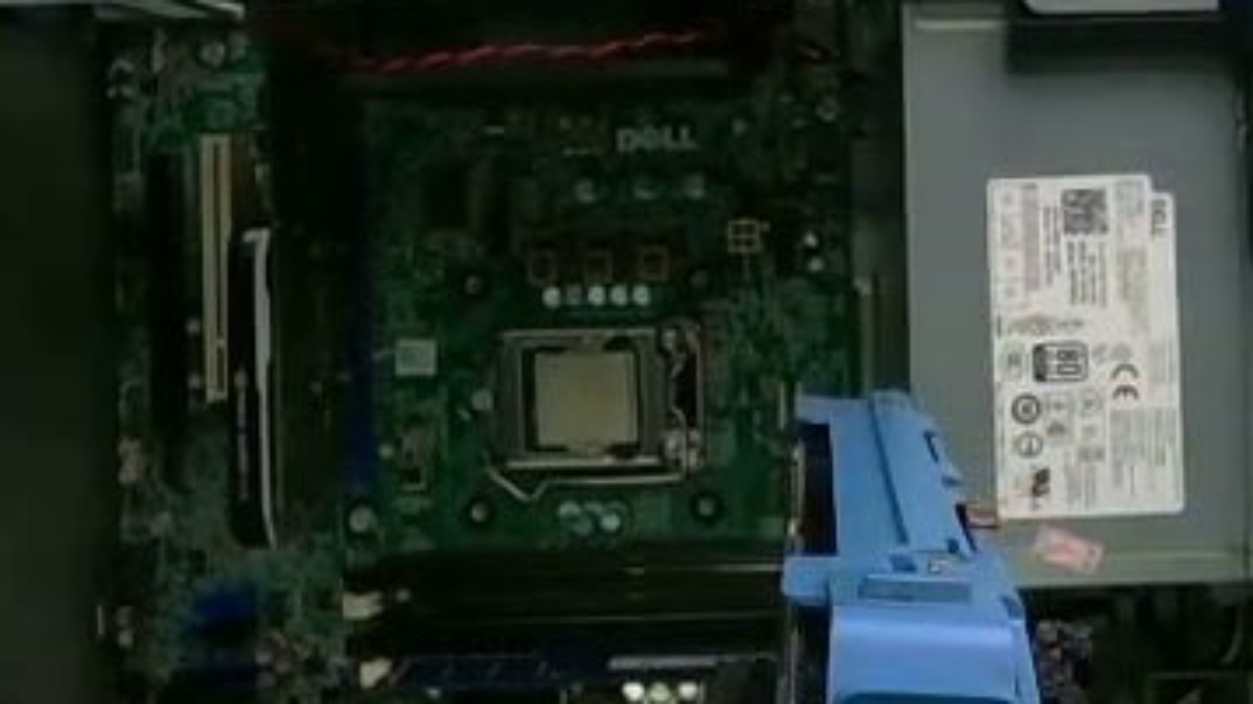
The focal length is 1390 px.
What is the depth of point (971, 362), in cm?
31.5
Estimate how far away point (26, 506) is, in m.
0.391
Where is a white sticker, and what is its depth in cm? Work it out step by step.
Location: (1086, 429)
Edges: (1077, 176), (1091, 515)
Span in the image = sqrt((1091 - 1077)^2 + (515 - 176)^2) = 339 px
True span: about 7.7 cm
Distance from the camera = focal length * true span / span in the image = 1390 * 7.7 / 339 = 31.6 cm
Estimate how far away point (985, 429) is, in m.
0.315
